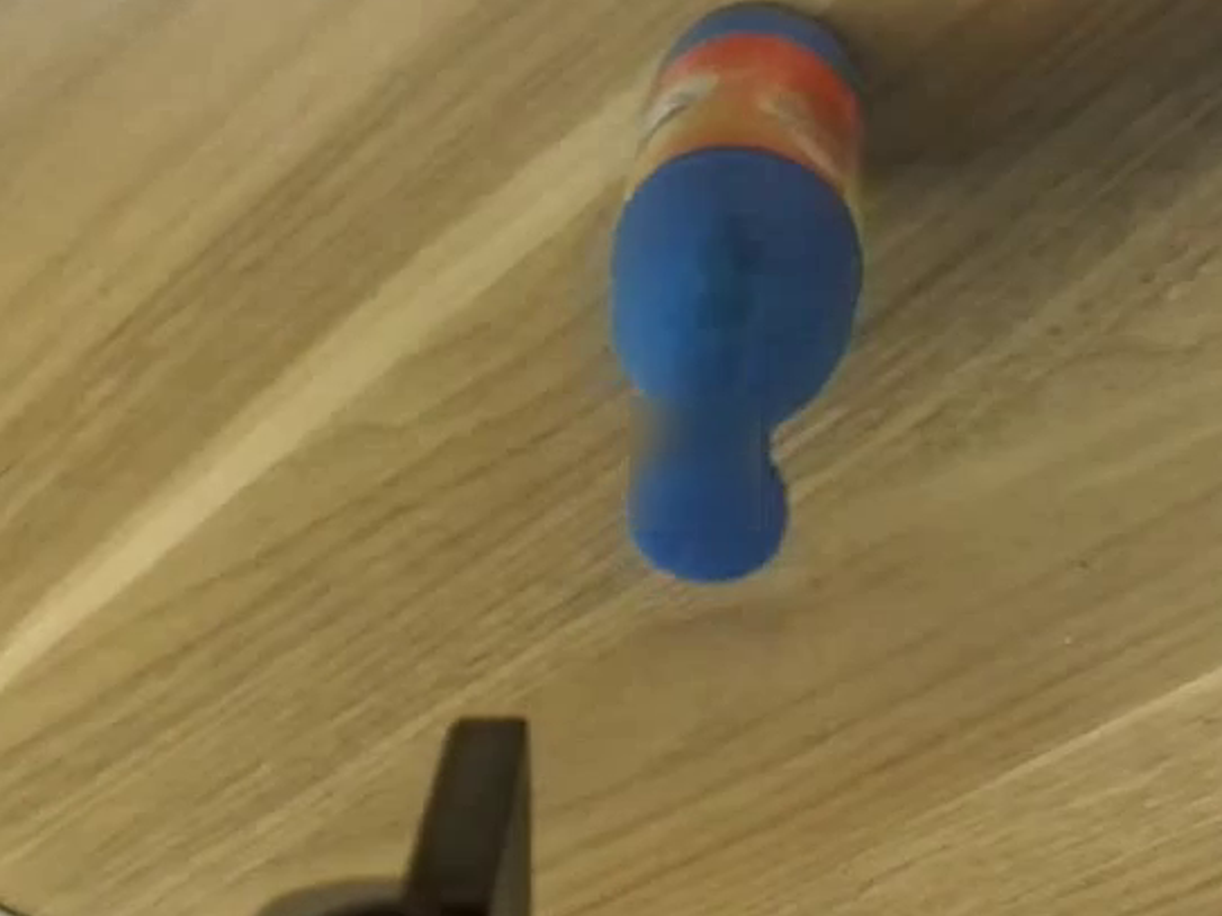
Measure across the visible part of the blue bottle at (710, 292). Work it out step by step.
Actual size ≈ 3.1 cm
Edge pixels: (608, 292), (860, 292)
Apparent size = 860 - 608 = 252 px
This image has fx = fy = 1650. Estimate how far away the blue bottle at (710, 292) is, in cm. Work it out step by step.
Depth = focal length × actual size / apparent size = 1650 × 3.1 / 252 = 20.3 cm
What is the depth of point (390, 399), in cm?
30.6
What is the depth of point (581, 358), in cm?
29.5
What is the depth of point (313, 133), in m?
0.272
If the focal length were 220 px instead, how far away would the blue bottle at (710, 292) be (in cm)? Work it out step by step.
Depth = focal length × actual size / apparent size = 220 × 3.1 / 252 = 2.7 cm
